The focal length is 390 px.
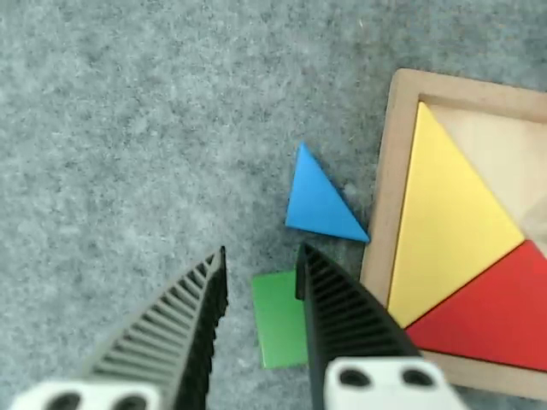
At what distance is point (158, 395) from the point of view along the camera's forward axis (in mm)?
70

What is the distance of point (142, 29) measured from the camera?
173 millimetres

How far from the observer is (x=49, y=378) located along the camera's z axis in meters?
0.16

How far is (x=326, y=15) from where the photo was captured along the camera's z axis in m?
0.17

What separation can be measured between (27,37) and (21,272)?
4.07 inches

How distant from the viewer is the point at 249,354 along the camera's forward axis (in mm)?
158

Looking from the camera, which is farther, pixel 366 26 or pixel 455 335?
pixel 366 26

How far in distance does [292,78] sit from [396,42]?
0.05m

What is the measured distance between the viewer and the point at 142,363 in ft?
0.27

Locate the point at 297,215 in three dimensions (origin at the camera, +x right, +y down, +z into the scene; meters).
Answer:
(0.010, 0.005, 0.157)

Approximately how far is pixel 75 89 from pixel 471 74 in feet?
0.57

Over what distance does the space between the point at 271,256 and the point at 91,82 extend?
0.11m

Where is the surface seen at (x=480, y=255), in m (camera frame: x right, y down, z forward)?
(0.082, 0.020, 0.152)

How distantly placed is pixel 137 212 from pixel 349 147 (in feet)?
0.31

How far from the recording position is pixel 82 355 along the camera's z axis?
0.521 ft

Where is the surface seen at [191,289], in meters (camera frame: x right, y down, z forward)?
(-0.022, 0.024, 0.108)

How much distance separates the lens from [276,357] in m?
0.15

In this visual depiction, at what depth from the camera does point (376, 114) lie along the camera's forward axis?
16.9cm

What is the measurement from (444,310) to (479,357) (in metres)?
0.02
